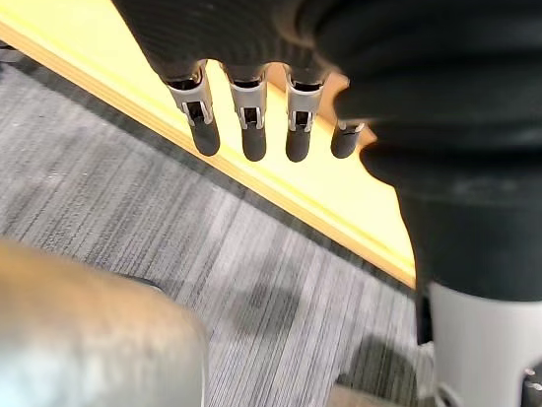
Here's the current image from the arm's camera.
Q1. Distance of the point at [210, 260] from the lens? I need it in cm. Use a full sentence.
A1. The point at [210, 260] appears at a camera distance of 52.9cm.

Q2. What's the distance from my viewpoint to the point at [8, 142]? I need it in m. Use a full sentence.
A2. The z-distance from the camera to the point at [8, 142] is 0.460m.

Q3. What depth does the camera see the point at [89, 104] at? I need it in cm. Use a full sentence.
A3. The point at [89, 104] lies at roughly 50.7cm from the camera.

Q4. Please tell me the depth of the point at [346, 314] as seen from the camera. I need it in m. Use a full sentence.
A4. The point at [346, 314] is at a depth of 0.612m.

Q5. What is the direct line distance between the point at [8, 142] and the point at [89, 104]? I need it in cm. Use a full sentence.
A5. The direct distance between the point at [8, 142] and the point at [89, 104] works out to 12.4cm.

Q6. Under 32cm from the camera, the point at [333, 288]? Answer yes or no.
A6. No.

